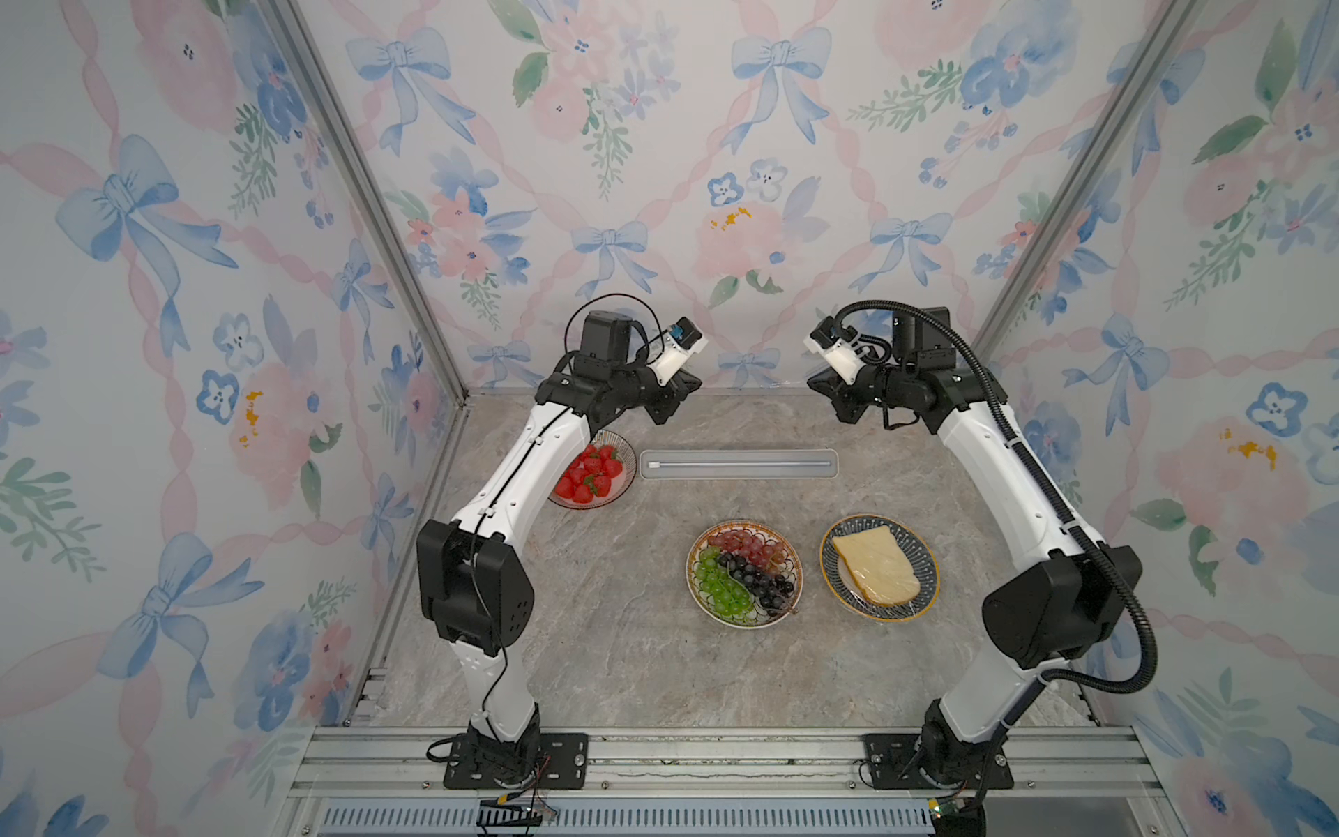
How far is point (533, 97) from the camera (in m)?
0.805
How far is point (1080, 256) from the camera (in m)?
0.895
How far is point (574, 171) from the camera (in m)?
0.892
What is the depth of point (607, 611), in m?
0.908
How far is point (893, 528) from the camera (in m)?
0.973
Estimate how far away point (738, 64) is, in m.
0.776
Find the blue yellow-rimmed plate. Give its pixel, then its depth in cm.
(876, 564), 91.7 cm
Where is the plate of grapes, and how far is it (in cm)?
(740, 575), 89.6 cm
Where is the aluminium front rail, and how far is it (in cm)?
(736, 785), 74.8 cm
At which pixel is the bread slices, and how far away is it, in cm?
(885, 573), 90.3 cm
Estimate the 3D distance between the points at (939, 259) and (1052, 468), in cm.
44.6
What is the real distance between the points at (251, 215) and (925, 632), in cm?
116.2
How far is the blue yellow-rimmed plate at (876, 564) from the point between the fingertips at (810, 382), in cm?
35.3
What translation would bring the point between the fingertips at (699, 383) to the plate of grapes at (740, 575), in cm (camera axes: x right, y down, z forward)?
7.4, 32.0, 7.4
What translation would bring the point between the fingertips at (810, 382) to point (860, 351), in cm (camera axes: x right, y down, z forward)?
3.6, -2.7, -12.7
